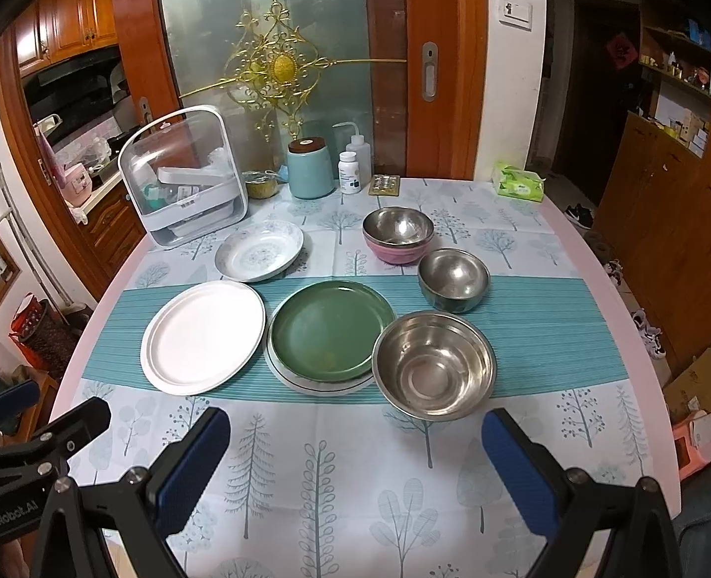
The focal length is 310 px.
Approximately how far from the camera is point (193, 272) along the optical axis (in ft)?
1.856

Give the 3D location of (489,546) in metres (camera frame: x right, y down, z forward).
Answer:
(0.150, 0.278, 0.219)

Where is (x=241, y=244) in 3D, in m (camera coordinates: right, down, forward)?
(-0.236, -0.095, 0.598)

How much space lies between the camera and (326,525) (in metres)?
0.256

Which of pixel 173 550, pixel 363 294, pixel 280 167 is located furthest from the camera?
pixel 280 167

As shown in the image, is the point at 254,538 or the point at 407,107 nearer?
the point at 254,538

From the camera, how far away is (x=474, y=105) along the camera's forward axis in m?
0.629

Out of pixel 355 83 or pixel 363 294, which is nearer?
pixel 363 294

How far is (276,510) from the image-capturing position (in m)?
0.268

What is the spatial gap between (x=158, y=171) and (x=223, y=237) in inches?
8.85

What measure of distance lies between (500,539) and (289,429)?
0.954 ft

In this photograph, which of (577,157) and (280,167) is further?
(577,157)

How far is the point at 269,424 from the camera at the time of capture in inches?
13.62

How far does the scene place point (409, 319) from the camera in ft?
1.275

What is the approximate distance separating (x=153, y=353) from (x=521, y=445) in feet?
1.684

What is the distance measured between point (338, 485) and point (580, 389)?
14.44 inches

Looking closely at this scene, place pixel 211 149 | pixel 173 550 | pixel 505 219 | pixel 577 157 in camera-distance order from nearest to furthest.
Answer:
pixel 173 550, pixel 211 149, pixel 505 219, pixel 577 157

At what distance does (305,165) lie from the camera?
65.9 centimetres

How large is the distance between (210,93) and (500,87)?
74.7 centimetres

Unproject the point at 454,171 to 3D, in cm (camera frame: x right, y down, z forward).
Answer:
(27.3, -33.1, 77.3)

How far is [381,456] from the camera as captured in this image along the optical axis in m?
0.312

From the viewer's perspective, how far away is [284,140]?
0.760 metres

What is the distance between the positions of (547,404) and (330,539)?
0.327m
